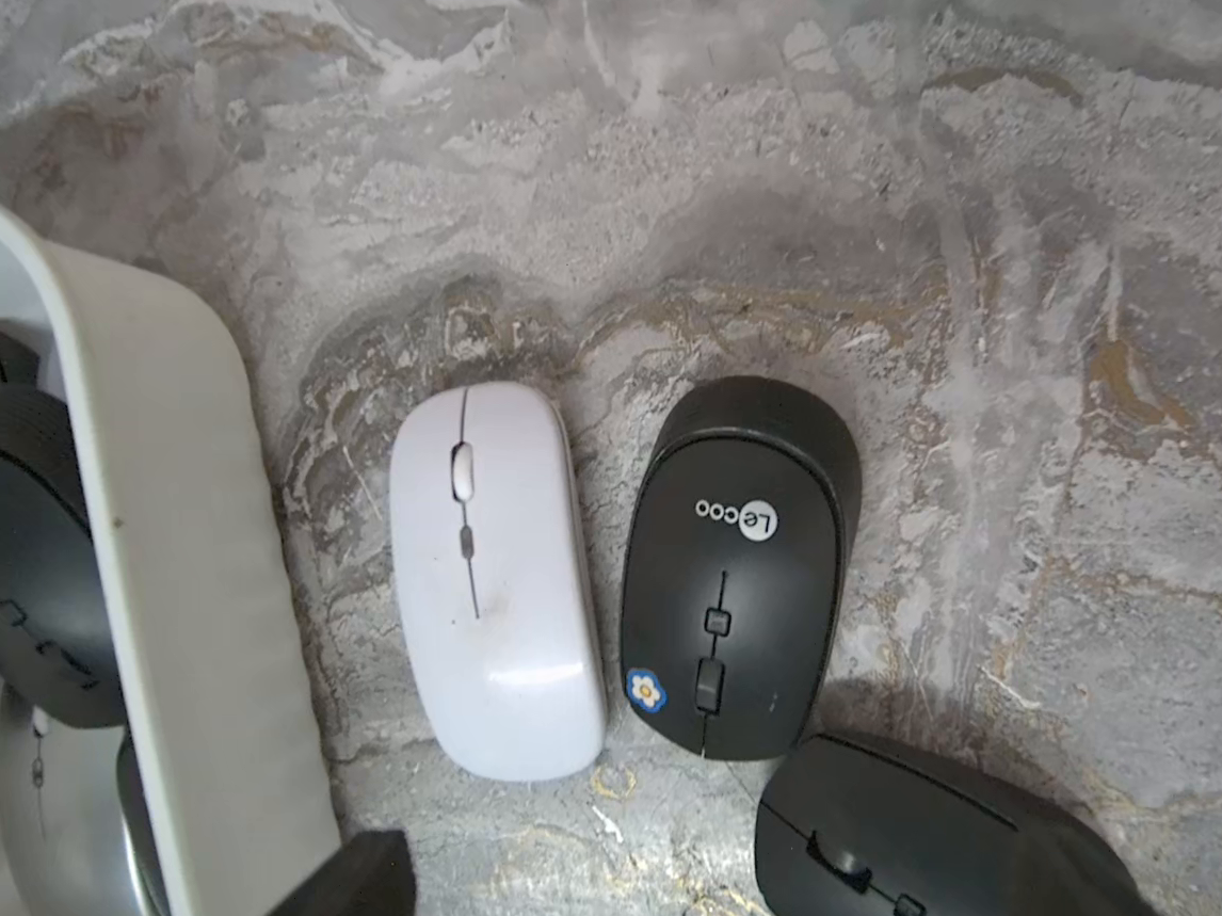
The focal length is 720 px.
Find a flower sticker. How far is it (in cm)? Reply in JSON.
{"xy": [648, 691], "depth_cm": 20.0}
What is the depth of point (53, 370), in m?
0.25
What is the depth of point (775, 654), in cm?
18.4
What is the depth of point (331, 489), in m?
0.24
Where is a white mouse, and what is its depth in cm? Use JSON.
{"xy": [492, 584], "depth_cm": 19.9}
